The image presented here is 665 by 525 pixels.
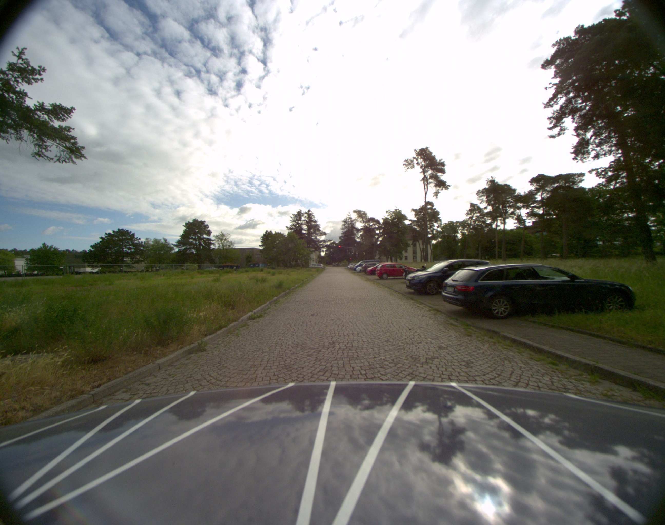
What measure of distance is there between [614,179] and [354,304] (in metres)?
21.8

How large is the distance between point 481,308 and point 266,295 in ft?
28.6

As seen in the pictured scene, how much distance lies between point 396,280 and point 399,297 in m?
9.88

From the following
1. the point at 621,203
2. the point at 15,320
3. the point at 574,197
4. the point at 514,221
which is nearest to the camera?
the point at 15,320

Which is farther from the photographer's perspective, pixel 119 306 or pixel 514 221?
pixel 514 221

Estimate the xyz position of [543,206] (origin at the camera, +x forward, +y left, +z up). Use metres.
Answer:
(48.84, -43.86, 12.25)

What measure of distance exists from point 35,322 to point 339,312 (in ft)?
24.0

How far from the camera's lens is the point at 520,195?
54024 mm

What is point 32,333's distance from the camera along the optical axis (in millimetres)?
4721

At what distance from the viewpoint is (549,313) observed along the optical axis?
19.8 ft

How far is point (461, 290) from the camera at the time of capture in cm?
631

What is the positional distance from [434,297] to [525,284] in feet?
15.0

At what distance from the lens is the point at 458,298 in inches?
256

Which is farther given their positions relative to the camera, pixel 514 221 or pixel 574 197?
pixel 514 221

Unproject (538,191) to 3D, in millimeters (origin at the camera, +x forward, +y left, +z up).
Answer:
(51360, -44913, 16098)

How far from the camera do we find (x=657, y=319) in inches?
198

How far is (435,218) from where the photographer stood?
6377cm

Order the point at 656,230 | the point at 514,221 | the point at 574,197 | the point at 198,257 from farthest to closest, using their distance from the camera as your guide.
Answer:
the point at 198,257, the point at 514,221, the point at 574,197, the point at 656,230

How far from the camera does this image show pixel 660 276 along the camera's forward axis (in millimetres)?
10405

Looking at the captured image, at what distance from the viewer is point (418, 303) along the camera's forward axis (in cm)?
970

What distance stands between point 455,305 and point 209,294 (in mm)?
9265

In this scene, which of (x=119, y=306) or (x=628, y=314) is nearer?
(x=628, y=314)

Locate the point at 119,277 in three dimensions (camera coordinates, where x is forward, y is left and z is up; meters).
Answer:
(26.60, 24.40, -1.44)
